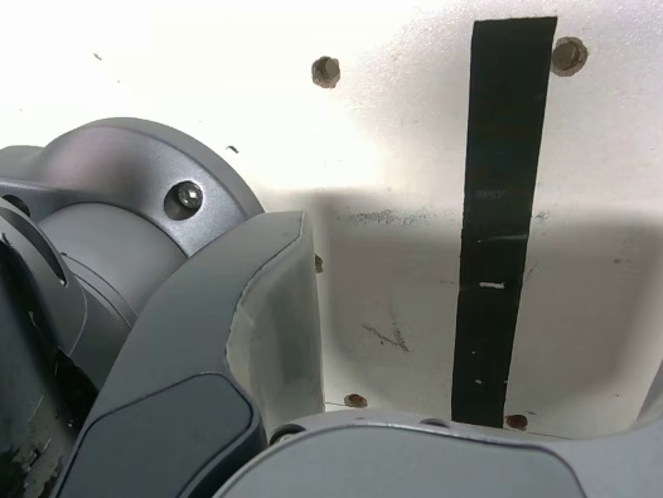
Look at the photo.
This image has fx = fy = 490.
(1) Point <106, 322> is how far from the camera?
A) 6.7cm B) 25.0cm C) 13.0cm
Solution: C
(2) Depth of point <353, 172> from the viewer?
A) 15.8cm B) 29.6cm C) 55.7cm
Solution: A
(3) How far do you reckon point <112, 17> is from point <353, 172>?
A) 8.9cm B) 13.8cm
Solution: A
(4) Which is the far one, point <412, 399> or point <363, 58>?
A) point <412, 399> B) point <363, 58>
Solution: A
(5) I want to know how far point <106, 322> is from point <363, 58>.
A) 18.7cm B) 62.9cm C) 10.2cm D) 34.3cm
Solution: C
(6) please estimate depth for point <616, 115>
A) 6.3cm B) 13.3cm C) 2.9cm
Solution: B
(7) Which of these two is further from the camera: point <112, 17>, point <15, 262>?
A) point <112, 17> B) point <15, 262>
Solution: A
